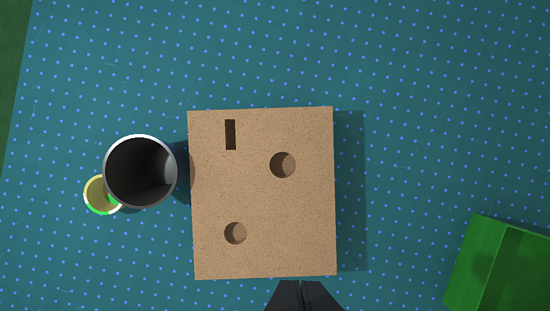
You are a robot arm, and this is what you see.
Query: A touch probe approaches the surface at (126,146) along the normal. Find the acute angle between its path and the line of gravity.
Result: 82 degrees
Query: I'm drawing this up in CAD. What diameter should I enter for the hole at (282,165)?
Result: 2.8 centimeters
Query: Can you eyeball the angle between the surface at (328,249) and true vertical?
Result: 90 degrees
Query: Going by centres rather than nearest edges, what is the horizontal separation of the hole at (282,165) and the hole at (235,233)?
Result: 8.9 centimeters
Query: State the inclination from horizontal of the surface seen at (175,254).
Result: 0 degrees
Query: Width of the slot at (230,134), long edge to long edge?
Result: 1.1 centimeters
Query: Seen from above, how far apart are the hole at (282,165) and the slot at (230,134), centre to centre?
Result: 6.4 centimeters
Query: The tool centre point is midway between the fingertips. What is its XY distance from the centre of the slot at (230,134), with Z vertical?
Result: 10.1 centimeters
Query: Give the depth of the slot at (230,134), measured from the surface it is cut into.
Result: 2.0 centimeters
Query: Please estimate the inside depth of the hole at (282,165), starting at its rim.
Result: 2.1 centimeters
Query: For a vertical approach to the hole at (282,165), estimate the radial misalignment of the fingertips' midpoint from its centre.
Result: 5.1 centimeters
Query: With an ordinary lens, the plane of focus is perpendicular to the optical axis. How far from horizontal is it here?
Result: 3 degrees
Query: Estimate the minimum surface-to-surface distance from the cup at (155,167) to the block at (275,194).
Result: 0.9 centimeters
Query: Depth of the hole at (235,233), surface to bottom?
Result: 1.3 centimeters
